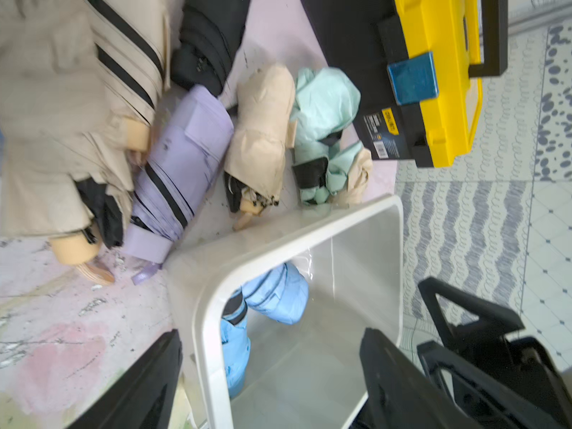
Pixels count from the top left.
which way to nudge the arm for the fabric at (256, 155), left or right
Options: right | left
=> left
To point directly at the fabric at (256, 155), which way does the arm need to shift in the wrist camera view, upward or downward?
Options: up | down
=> up
